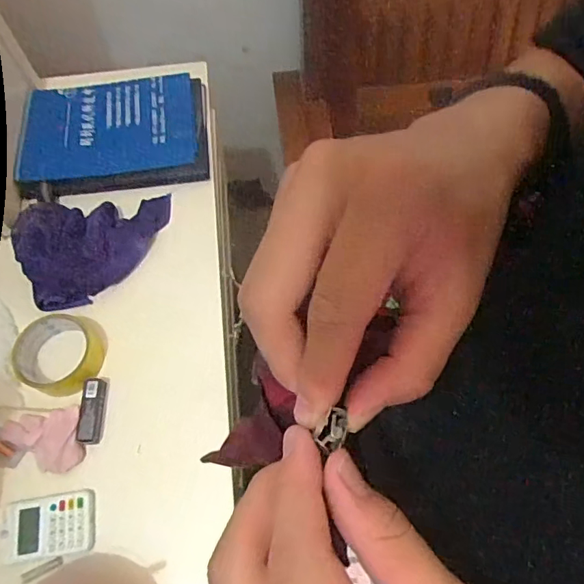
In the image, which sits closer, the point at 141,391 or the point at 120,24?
the point at 141,391

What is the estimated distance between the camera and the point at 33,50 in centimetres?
89.3

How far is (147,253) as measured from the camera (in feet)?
2.040

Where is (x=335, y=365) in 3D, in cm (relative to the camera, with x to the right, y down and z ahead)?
(1.5, 2.5, 16.9)

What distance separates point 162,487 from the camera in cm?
52.1

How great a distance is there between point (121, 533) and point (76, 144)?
18.87 inches

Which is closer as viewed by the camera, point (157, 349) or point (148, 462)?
point (148, 462)

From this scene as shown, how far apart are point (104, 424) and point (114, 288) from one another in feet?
0.527

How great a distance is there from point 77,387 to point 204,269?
205 millimetres

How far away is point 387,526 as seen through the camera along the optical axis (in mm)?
154

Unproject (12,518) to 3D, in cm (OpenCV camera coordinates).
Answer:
(-27.3, 22.2, 48.8)

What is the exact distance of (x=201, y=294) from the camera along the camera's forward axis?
2.070ft

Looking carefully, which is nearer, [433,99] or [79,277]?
[79,277]

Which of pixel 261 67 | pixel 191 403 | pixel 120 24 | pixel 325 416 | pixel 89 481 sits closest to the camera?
pixel 325 416

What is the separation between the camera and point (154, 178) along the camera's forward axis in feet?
2.159

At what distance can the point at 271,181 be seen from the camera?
123.8cm

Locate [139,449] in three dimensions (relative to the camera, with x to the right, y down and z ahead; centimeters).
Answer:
(-16.2, 16.8, 53.2)

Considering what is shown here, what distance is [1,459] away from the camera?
0.525m

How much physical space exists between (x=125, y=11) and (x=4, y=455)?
760 mm

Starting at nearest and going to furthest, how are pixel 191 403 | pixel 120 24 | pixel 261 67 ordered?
1. pixel 191 403
2. pixel 120 24
3. pixel 261 67

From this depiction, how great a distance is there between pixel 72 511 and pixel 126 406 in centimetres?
11.2

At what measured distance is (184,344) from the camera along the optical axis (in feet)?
1.981

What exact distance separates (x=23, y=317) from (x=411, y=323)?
0.540 meters
